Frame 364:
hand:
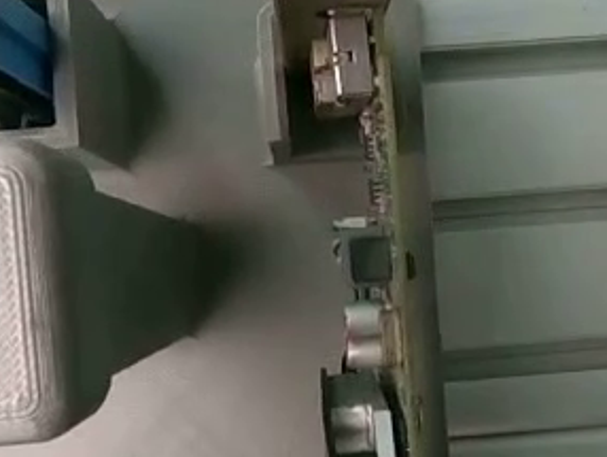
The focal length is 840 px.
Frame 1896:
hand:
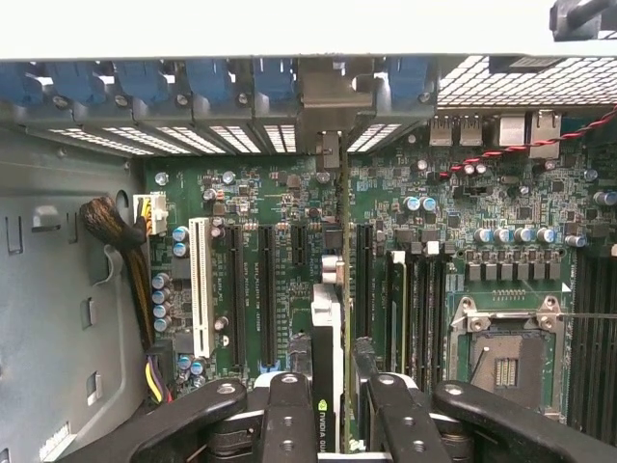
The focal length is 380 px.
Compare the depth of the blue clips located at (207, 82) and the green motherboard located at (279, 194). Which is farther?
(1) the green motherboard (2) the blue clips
1
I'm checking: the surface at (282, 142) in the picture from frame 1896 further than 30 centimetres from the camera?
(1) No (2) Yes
1
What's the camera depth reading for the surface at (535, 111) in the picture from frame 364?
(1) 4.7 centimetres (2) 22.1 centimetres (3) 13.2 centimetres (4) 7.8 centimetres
2
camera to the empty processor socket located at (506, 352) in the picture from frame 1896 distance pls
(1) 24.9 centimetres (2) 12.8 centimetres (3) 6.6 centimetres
1
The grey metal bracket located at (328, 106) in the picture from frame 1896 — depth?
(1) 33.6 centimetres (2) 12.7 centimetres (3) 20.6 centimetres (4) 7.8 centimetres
2
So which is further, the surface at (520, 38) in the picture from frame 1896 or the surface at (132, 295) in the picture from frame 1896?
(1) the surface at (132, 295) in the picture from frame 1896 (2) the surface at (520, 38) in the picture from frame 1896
1
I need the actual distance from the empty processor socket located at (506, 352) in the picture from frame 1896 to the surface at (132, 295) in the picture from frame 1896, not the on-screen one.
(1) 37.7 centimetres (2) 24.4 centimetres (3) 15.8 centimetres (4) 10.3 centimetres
2
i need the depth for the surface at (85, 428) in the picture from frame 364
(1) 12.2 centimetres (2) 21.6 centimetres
2
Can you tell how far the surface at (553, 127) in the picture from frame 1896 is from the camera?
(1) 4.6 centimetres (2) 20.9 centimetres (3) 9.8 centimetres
2
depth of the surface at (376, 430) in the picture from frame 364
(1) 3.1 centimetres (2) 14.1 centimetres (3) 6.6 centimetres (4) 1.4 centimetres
2
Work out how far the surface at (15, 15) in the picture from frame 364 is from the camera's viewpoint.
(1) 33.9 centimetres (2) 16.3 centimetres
2
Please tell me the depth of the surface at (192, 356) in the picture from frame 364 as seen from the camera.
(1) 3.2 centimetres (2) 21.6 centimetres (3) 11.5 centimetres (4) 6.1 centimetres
2
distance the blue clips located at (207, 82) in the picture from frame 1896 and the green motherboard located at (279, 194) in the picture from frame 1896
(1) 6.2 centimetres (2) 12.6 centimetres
2
